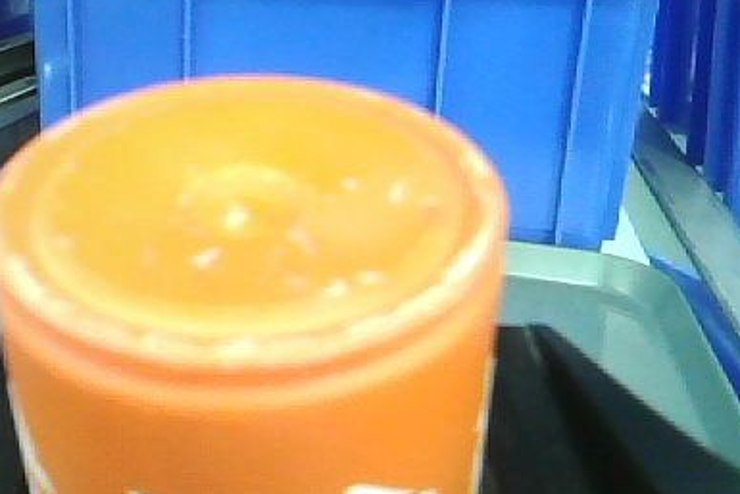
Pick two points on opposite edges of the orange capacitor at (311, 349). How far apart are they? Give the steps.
Physical span ≈ 4.2 cm
Endpoints: (2, 349), (493, 349)
Span in pixels = 493 − 2 = 491 px
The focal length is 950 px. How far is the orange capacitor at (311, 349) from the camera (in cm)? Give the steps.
Depth = focal length × physical span / span in pixels = 950 × 4.2 / 491 = 8.1 cm
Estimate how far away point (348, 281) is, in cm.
7.5
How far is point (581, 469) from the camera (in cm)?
8.7
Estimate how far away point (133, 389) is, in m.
0.071
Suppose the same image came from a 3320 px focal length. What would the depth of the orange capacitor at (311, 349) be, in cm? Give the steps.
Depth = focal length × physical span / span in pixels = 3320 × 4.2 / 491 = 28.4 cm
